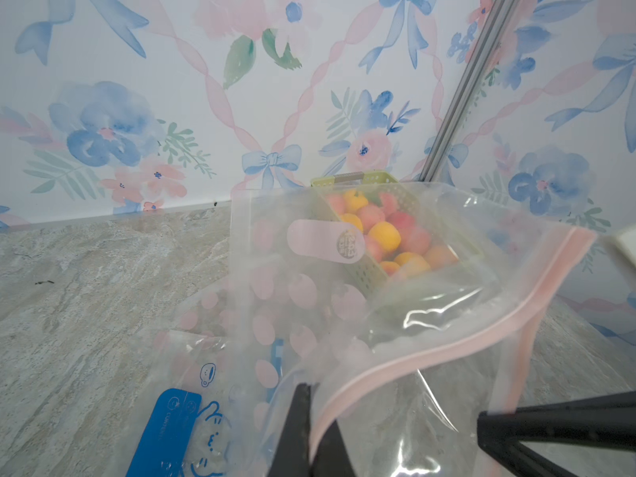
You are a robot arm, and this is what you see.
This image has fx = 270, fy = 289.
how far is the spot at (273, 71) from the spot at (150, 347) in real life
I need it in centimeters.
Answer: 48.5 cm
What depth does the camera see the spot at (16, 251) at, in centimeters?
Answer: 41.5 cm
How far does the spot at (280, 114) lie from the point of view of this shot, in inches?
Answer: 22.3 in
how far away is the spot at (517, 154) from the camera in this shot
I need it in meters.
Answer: 0.635 m
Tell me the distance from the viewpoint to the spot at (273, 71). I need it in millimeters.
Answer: 515 mm
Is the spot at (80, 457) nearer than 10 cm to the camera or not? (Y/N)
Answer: N
